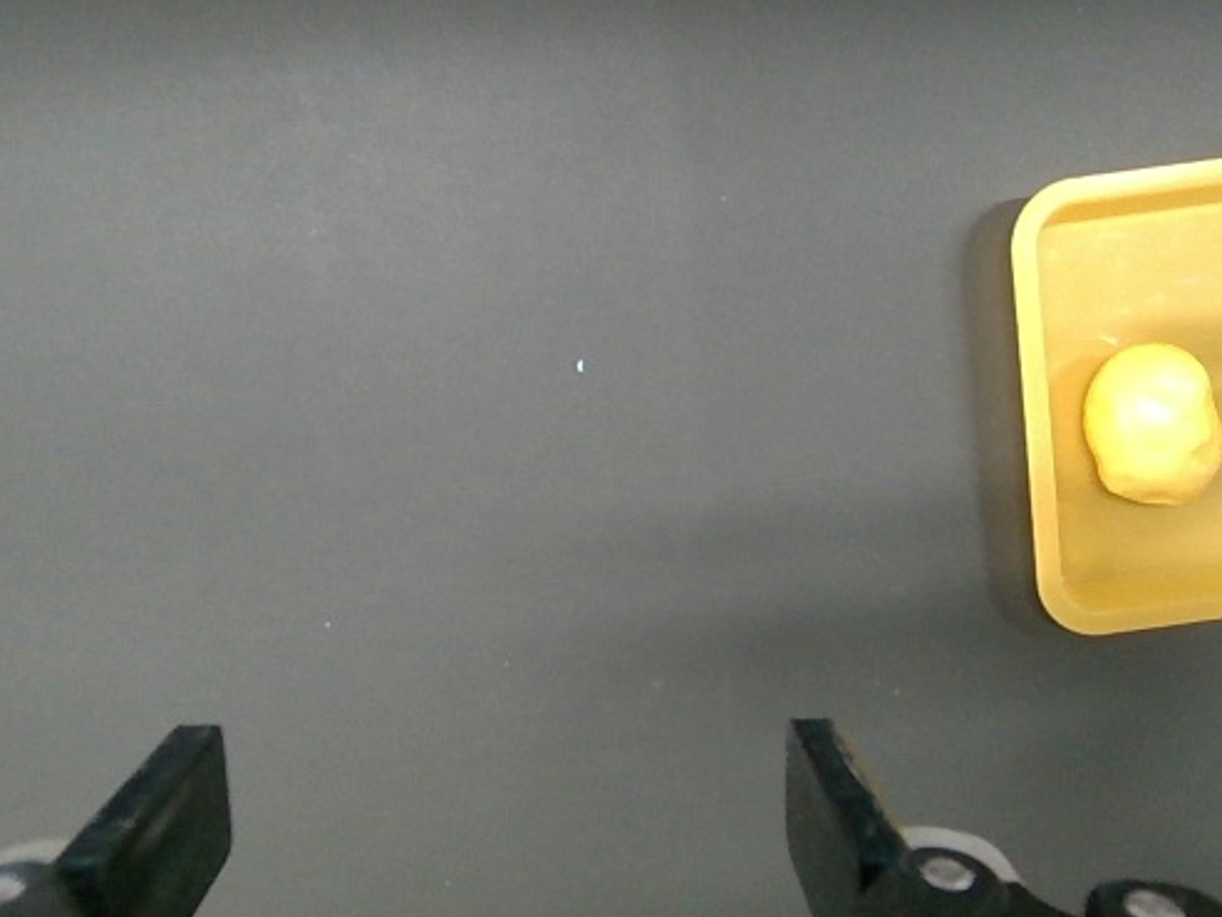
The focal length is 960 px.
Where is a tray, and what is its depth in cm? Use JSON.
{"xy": [1215, 256], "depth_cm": 55.9}
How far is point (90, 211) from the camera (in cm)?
55.3
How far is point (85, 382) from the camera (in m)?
0.564
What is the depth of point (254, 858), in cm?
59.9
